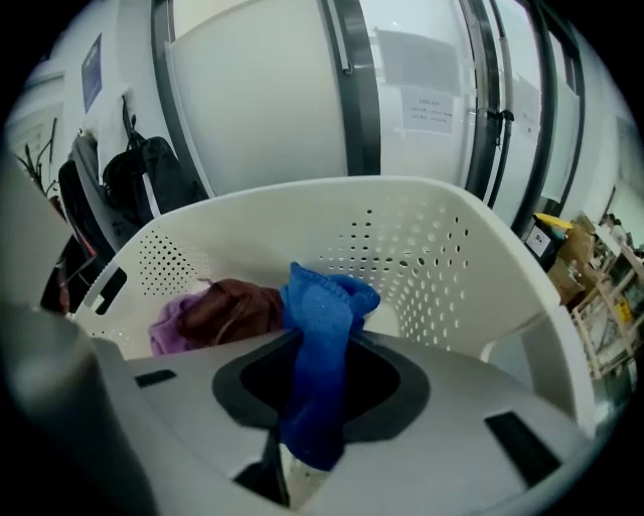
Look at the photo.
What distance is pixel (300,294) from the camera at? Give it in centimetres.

10.5 centimetres

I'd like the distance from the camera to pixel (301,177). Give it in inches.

30.7 inches

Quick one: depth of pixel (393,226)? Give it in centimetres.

9.9 centimetres

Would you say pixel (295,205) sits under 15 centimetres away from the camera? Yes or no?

Yes

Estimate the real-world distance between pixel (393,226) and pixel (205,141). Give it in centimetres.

108.1 centimetres

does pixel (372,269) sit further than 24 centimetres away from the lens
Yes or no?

No

